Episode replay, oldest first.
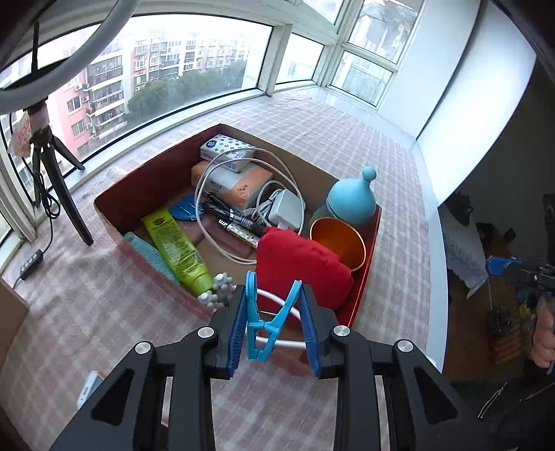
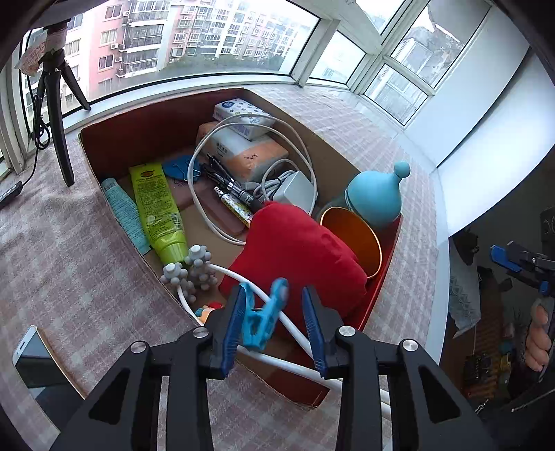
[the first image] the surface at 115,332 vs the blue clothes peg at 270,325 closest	the blue clothes peg at 270,325
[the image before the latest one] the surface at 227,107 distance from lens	0.589 m
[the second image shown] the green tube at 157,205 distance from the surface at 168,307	0.108 m
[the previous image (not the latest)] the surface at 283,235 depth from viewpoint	0.197 m
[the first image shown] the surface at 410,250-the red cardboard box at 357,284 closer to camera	the red cardboard box at 357,284
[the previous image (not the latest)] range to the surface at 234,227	0.296 m
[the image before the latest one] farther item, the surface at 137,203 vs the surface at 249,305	the surface at 137,203
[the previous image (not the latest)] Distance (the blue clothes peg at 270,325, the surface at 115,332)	0.217 m
